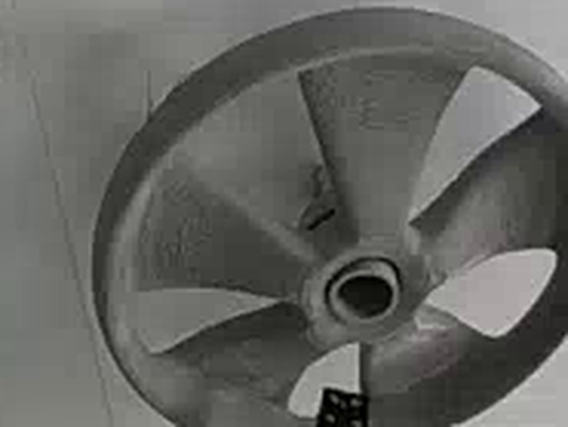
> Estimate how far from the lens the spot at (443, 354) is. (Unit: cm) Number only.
43.6
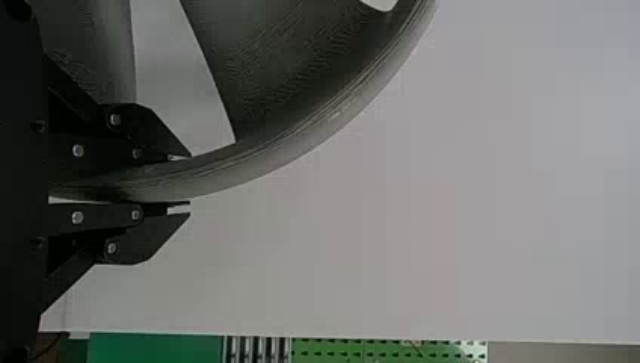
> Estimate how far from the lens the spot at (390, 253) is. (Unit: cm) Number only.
36.9
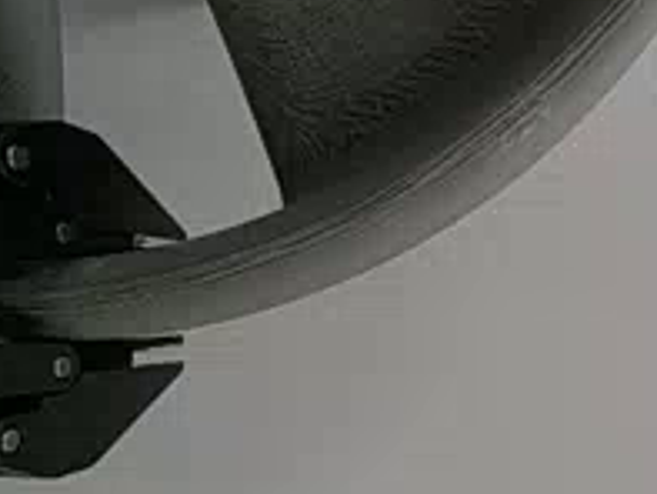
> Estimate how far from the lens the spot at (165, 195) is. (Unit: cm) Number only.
29.5
